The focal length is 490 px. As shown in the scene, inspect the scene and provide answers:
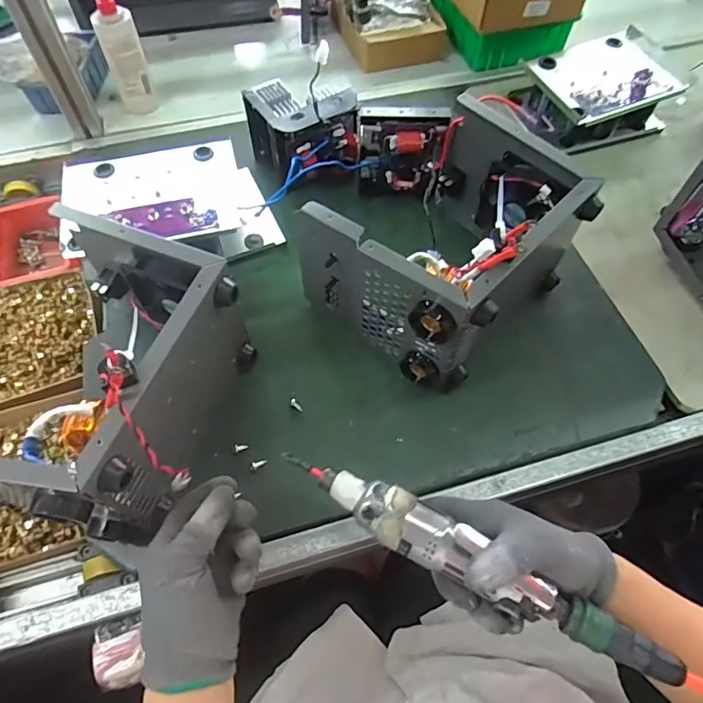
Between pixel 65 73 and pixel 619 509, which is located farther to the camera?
pixel 619 509

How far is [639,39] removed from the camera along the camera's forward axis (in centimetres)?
72.2

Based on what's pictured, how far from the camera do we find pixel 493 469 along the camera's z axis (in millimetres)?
478

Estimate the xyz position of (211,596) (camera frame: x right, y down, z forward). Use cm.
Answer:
(-9.9, 17.3, 34.6)

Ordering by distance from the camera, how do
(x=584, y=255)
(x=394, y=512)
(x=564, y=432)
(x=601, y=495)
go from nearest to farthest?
1. (x=394, y=512)
2. (x=564, y=432)
3. (x=584, y=255)
4. (x=601, y=495)

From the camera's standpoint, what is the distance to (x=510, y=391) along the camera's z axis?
20.34 inches

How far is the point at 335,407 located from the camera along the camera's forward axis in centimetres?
50.5

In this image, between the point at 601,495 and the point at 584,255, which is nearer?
the point at 584,255

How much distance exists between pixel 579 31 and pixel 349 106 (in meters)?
0.865

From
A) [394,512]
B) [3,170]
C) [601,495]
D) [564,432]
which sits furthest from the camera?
[601,495]

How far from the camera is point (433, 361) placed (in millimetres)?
477

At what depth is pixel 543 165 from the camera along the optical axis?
0.488 m

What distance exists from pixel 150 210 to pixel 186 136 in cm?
26.5

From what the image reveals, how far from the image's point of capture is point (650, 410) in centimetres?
50.3

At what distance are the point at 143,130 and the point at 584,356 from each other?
2.267 feet

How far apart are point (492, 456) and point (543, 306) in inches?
7.74

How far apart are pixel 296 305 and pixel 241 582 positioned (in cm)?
31.3

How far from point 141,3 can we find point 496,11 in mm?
605

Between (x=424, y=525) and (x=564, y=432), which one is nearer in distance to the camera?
(x=424, y=525)

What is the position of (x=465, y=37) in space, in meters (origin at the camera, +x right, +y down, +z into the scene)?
(0.185, -0.510, 0.790)

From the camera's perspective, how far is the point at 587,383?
533mm

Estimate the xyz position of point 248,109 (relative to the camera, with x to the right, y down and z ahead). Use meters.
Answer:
(-0.130, -0.305, 0.607)

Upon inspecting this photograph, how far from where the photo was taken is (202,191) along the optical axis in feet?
1.859
